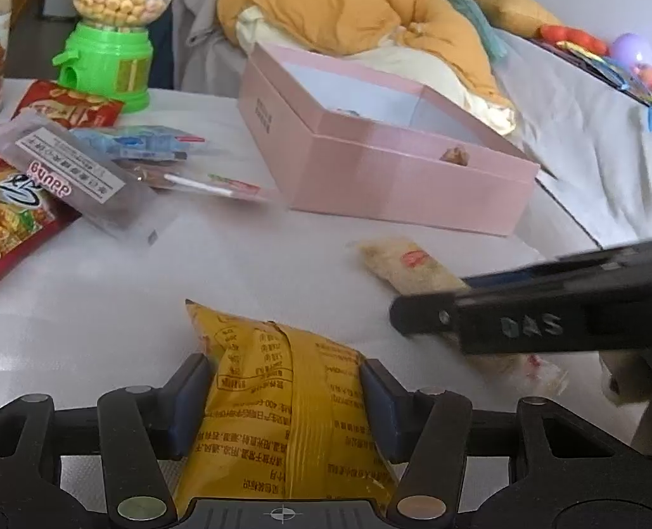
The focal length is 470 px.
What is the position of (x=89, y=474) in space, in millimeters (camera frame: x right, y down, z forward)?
(-67, 61, 115)

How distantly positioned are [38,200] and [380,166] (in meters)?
0.200

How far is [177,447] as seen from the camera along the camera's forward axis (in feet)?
0.308

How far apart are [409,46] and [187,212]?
823mm

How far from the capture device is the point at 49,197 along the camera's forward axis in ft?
0.643

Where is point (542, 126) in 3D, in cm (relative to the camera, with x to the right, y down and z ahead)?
(52.0, -32.2, 101.0)

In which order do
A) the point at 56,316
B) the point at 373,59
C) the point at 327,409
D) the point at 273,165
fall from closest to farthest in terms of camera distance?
1. the point at 327,409
2. the point at 56,316
3. the point at 273,165
4. the point at 373,59

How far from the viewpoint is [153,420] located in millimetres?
93

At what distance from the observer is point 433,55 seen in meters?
0.888

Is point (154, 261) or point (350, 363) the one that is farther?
point (154, 261)

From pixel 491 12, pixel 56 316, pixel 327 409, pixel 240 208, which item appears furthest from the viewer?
pixel 491 12

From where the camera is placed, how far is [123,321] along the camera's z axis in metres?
0.171

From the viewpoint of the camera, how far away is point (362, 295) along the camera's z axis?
241 millimetres

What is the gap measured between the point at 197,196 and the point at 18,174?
105mm

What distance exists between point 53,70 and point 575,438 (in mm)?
2468

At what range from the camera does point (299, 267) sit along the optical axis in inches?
9.58

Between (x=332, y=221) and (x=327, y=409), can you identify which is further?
(x=332, y=221)

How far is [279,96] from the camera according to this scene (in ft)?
1.054

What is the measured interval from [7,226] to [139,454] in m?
0.149

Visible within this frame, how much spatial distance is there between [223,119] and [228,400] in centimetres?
32.1

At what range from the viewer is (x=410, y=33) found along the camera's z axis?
3.134ft

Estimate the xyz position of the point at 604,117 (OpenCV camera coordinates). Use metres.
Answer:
(0.619, -0.316, 0.878)

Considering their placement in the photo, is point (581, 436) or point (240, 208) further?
point (240, 208)
